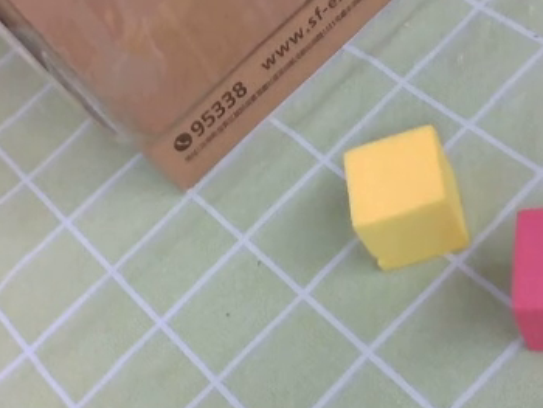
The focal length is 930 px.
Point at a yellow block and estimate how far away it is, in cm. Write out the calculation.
Position in the image: (408, 222)
Opposite edges: (385, 139), (421, 259)
Span in pixels = sqrt((421 - 385)**2 + (259 - 139)**2) = 125 px
True span ~ 4.7 cm
Depth = focal length * true span / span in pixels = 930 * 4.7 / 125 = 35.0 cm
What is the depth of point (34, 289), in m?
0.412
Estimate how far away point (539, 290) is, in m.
0.296
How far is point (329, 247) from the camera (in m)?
0.374
